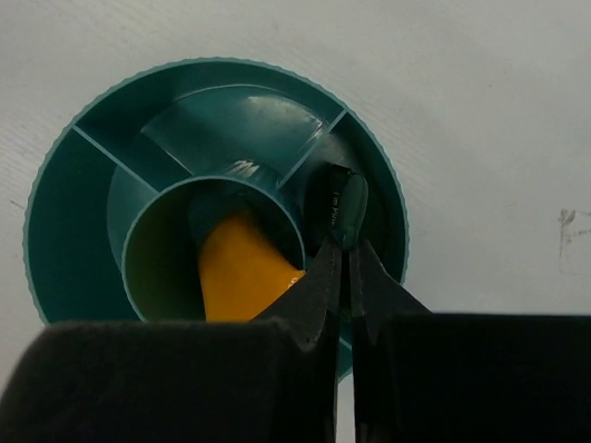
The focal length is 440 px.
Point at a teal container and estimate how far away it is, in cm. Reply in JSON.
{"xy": [180, 122], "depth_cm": 23.4}
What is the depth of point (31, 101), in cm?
24.2
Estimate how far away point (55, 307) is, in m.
0.171
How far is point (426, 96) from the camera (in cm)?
27.3
